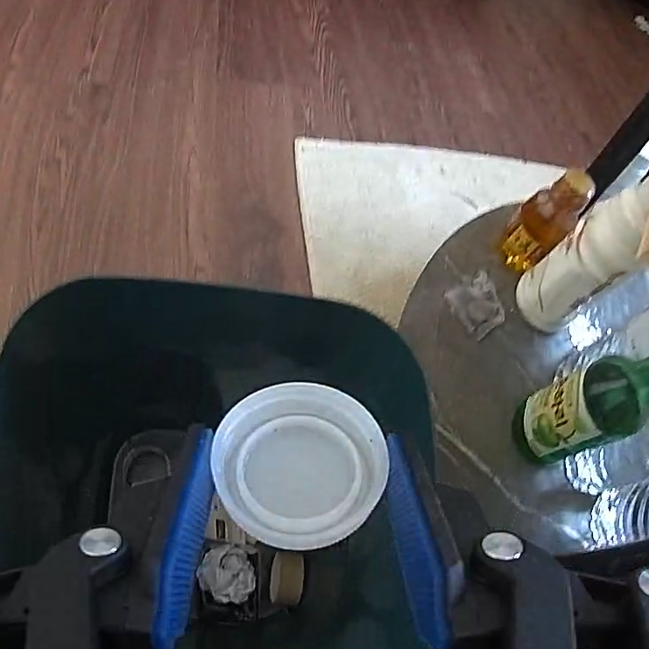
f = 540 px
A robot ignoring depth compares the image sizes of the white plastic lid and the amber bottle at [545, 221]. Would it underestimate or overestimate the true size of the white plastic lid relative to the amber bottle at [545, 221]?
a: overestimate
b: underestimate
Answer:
a
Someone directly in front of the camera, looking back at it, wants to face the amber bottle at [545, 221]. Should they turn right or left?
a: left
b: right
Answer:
a
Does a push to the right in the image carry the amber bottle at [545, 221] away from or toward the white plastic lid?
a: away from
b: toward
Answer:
a
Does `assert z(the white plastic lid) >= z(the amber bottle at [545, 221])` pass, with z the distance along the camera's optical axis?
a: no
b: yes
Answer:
a
